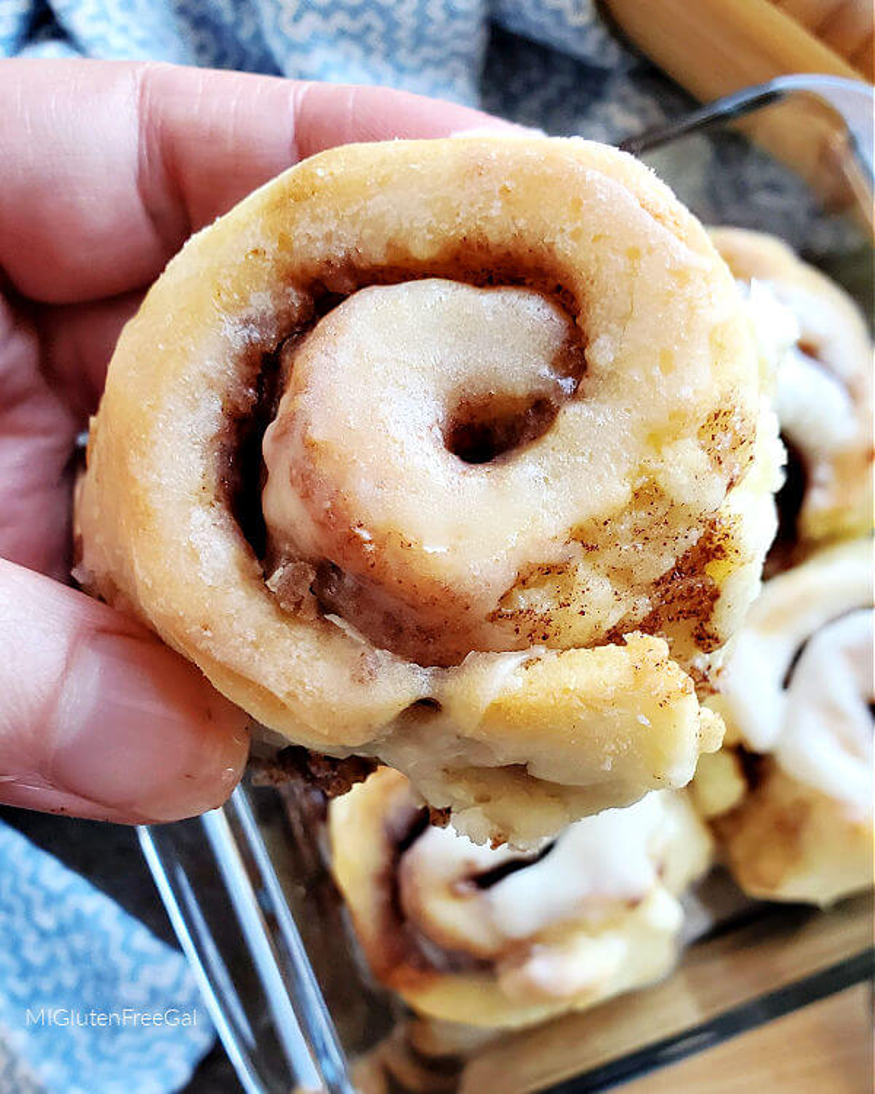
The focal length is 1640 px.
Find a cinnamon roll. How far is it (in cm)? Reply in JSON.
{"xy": [445, 470], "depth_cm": 14.5}
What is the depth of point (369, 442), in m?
0.144
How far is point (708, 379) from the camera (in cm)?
14.6
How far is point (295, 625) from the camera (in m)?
0.149
